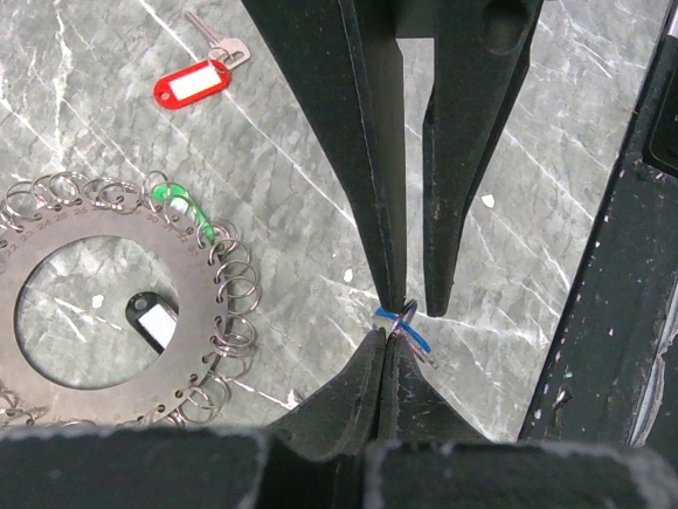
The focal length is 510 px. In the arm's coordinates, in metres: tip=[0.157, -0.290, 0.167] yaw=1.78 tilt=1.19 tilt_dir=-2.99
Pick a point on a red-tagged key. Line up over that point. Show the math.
Red-tagged key: at (199, 81)
Going straight down, the gripper lands at: (360, 390)
Gap right in the picture: about -0.112 m
Gap up in the picture: about 0.189 m
Picture right, in the arm's axes = (cos(yaw), sin(yaw)) = (cos(1.78), sin(1.78)) = (-0.208, 0.978)
Picture up, in the arm's axes = (-sin(yaw), cos(yaw)) = (-0.978, -0.208)
Move = gap right * picture right + gap up * picture up = -0.112 * (-0.208, 0.978) + 0.189 * (-0.978, -0.208) = (-0.162, -0.149) m
New position = tip + move = (0.157, -0.290) + (-0.162, -0.149) = (-0.005, -0.439) m
Distance to move = sqrt((-0.162)^2 + (-0.149)^2) = 0.220 m
Lined up to begin with (within 0.02 m)? 0.220 >= 0.02, so no
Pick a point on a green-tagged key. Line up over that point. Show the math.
Green-tagged key: at (168, 193)
Going straight down, the gripper lands at: (360, 390)
Gap right in the picture: about -0.117 m
Gap up in the picture: about 0.108 m
Picture right, in the arm's axes = (cos(yaw), sin(yaw)) = (cos(1.78), sin(1.78)) = (-0.208, 0.978)
Picture up, in the arm's axes = (-sin(yaw), cos(yaw)) = (-0.978, -0.208)
Move = gap right * picture right + gap up * picture up = -0.117 * (-0.208, 0.978) + 0.108 * (-0.978, -0.208) = (-0.081, -0.137) m
New position = tip + move = (0.157, -0.290) + (-0.081, -0.137) = (0.076, -0.427) m
Distance to move = sqrt((-0.081)^2 + (-0.137)^2) = 0.159 m
Lined up to begin with (within 0.02 m)? 0.159 >= 0.02, so no
